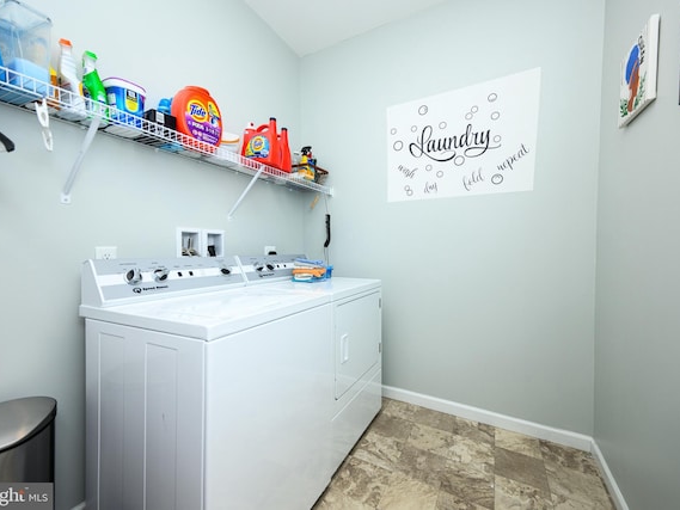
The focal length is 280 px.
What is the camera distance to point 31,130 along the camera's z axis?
109 centimetres

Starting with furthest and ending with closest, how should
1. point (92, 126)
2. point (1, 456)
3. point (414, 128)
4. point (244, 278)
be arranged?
point (414, 128) → point (244, 278) → point (92, 126) → point (1, 456)

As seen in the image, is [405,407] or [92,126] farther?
[405,407]

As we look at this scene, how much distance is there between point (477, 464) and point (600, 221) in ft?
4.93

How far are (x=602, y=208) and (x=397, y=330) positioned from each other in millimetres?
1473

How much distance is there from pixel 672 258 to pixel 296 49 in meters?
2.82

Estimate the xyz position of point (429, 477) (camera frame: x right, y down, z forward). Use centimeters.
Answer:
(47, 115, 143)

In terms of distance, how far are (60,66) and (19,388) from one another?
119 cm

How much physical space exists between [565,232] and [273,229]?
1965mm

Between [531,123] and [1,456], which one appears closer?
[1,456]

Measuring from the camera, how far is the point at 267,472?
3.32 feet

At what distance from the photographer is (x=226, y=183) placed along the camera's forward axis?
1.83 m

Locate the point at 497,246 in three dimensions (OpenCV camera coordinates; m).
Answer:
(1.05, -0.05, 1.79)

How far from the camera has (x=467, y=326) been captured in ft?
6.22

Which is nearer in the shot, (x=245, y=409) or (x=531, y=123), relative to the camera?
(x=245, y=409)

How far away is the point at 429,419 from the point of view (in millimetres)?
1911

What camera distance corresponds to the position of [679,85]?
0.87m

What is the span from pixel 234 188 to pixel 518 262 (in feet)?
6.26

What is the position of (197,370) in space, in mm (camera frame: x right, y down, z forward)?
(-402, 331, 816)

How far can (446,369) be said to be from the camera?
198cm

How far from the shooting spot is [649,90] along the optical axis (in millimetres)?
1002

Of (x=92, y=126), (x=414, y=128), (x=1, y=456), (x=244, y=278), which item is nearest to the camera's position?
(x=1, y=456)

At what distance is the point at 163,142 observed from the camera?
1373 mm
